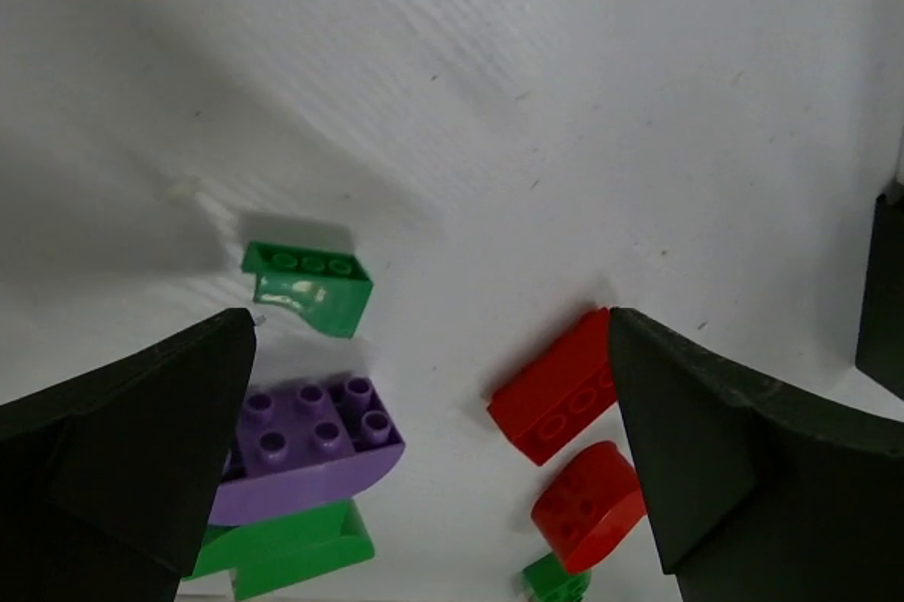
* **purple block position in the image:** (308, 438)
